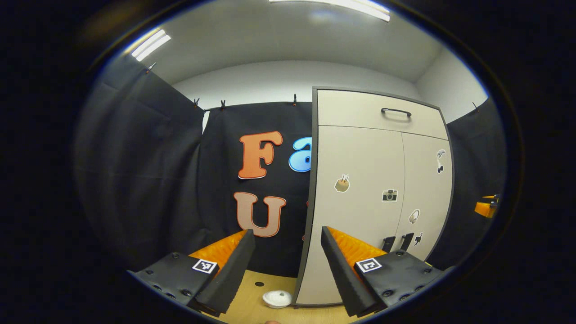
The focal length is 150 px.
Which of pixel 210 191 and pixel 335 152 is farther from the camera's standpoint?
pixel 210 191

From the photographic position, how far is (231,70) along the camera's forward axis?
4.908ft

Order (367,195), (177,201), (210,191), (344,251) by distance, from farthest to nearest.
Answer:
1. (210,191)
2. (177,201)
3. (367,195)
4. (344,251)

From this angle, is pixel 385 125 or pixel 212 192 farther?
pixel 212 192

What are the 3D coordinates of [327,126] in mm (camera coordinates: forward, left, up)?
(352, -106, 113)

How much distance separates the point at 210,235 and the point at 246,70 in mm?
2055

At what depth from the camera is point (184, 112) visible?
828mm

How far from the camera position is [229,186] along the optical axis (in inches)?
35.84

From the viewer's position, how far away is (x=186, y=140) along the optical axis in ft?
2.80

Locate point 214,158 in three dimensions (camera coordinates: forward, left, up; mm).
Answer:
(958, 528, 49)

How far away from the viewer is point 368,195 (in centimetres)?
32.3

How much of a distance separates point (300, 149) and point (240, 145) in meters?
0.42

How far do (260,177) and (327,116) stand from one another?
2.144ft

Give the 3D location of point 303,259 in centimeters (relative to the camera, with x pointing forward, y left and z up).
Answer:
(31.7, -4.4, -29.9)

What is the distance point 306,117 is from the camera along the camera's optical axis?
1.02 meters

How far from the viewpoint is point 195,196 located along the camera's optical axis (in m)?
0.80

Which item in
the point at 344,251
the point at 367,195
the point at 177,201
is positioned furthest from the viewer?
the point at 177,201

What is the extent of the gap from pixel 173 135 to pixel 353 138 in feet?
3.36

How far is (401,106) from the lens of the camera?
12.70 inches

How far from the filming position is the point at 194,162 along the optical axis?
87.8cm

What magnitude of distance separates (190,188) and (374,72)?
2451 mm

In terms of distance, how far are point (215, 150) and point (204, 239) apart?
732 millimetres
